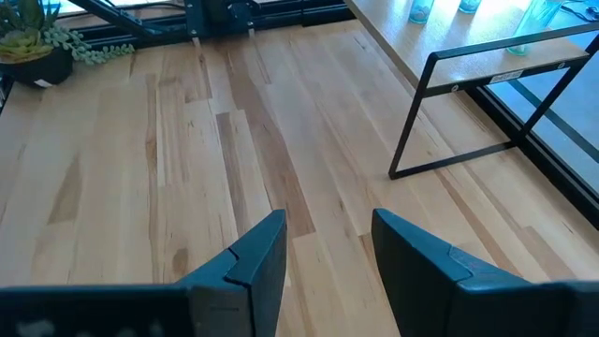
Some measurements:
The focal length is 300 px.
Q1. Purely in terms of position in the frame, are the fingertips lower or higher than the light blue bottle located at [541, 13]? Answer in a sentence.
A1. The fingertips are lower in the frame.

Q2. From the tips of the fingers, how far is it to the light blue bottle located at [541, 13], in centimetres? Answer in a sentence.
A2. The light blue bottle located at [541, 13] is located 31.9 centimetres from the end effector's fingertips.

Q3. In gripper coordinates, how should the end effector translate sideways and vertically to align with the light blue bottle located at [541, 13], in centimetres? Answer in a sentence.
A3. To center the light blue bottle located at [541, 13] on the tool axis, the gripper moves 21.1 centimetres right and 9.3 centimetres up.

